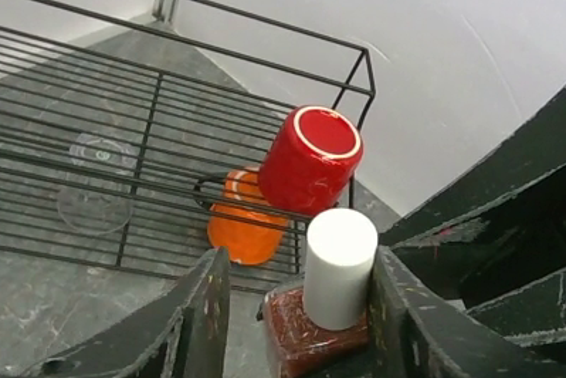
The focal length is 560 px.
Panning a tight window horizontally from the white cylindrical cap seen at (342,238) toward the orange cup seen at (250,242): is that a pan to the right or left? left
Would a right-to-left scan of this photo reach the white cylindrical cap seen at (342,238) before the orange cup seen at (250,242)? yes
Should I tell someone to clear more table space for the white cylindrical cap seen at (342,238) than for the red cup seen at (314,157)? no
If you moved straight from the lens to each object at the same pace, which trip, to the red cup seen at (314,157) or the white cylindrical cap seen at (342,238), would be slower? the red cup
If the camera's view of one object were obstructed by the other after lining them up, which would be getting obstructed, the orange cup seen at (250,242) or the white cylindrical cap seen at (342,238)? the orange cup
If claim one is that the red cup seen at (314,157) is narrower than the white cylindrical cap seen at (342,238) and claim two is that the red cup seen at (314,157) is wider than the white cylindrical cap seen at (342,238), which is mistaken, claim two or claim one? claim one
